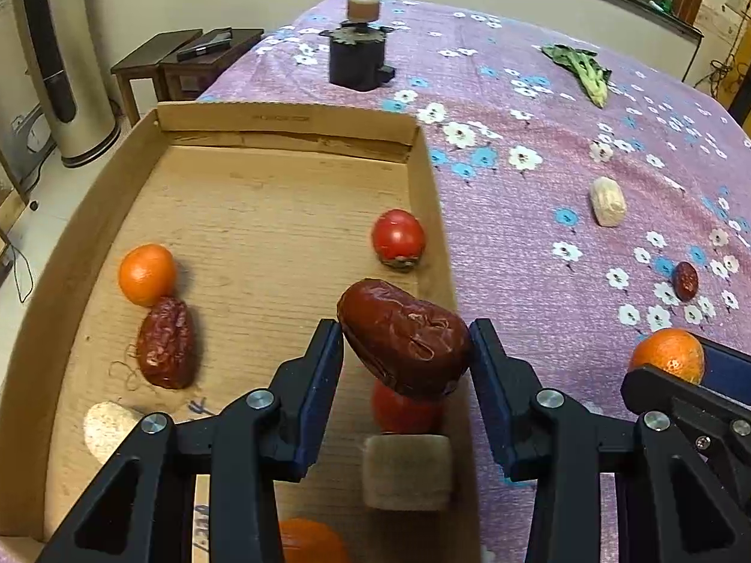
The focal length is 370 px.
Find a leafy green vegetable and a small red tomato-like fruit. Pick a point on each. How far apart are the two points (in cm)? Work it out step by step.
Leafy green vegetable: pixel (577, 60), depth ~ 47.2 cm
Small red tomato-like fruit: pixel (397, 231), depth ~ 19.3 cm
Difference in the image plane ~ 37.2 cm
Depth difference = 47.2 - 19.3 = 27.9 cm
Straight-line distance = sqrt(difference in the image plane**2 + depth difference**2) = sqrt(37.2**2 + 27.9**2) = 46.5 cm
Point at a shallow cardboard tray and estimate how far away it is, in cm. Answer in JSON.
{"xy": [264, 198], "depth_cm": 22.5}
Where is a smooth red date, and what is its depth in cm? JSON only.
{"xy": [167, 339], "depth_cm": 13.1}
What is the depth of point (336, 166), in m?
0.257
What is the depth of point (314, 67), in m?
0.366
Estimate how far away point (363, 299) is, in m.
0.115
